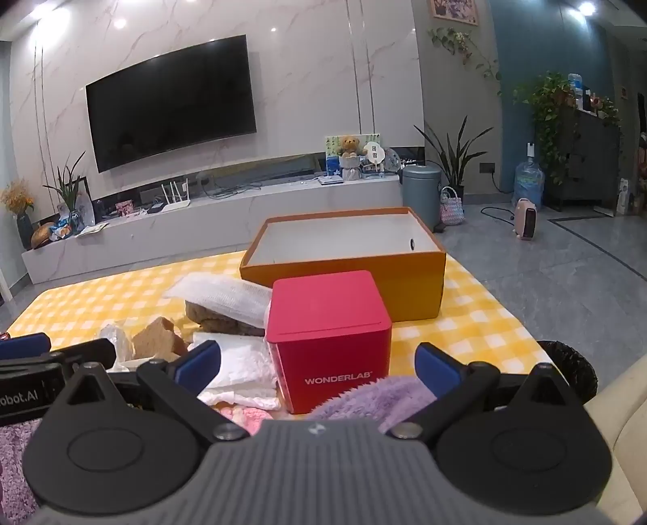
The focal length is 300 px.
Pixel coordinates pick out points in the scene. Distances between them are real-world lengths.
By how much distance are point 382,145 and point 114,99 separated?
76.78 inches

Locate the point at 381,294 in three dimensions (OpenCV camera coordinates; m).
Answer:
(0.092, 0.030, 0.440)

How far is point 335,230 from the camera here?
0.611 meters

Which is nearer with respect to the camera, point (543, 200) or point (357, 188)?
point (357, 188)

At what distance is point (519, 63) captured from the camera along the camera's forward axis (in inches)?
65.52

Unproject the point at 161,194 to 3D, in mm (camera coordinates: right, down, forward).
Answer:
(-1138, -579, 1932)

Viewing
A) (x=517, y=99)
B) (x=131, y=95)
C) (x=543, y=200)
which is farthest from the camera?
(x=543, y=200)

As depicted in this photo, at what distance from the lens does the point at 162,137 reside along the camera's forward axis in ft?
5.489

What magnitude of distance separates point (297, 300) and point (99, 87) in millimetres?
2269

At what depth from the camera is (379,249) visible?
2.034 ft

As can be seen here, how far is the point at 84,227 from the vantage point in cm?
184.3

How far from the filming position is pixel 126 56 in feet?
4.594

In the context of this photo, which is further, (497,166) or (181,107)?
(497,166)

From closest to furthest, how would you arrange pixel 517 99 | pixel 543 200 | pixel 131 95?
pixel 131 95 → pixel 517 99 → pixel 543 200

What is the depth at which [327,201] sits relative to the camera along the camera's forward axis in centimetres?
189.4

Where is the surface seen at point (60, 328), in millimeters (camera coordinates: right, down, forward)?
(-604, 128, 507)

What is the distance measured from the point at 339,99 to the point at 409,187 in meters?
0.778

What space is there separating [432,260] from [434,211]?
58.96 inches

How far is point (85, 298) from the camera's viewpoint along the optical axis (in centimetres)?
62.5

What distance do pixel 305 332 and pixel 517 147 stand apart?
269.6 centimetres

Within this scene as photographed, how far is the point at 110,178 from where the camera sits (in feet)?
5.940

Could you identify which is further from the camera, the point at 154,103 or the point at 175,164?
the point at 175,164

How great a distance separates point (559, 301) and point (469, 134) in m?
1.553
